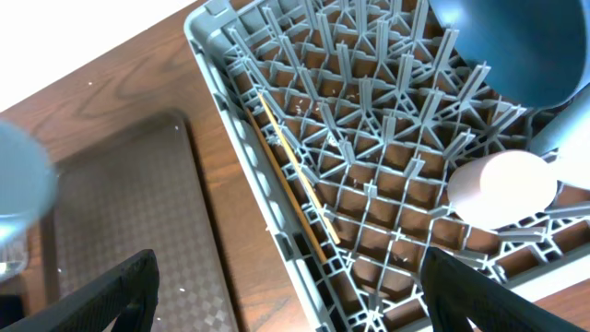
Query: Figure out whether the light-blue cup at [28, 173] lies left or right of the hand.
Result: left
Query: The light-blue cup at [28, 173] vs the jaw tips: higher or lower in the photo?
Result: higher
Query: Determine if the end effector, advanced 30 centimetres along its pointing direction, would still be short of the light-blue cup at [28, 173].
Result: no
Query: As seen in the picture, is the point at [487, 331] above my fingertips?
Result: no
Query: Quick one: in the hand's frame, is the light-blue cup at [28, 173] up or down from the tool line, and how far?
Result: down by 3.9 centimetres
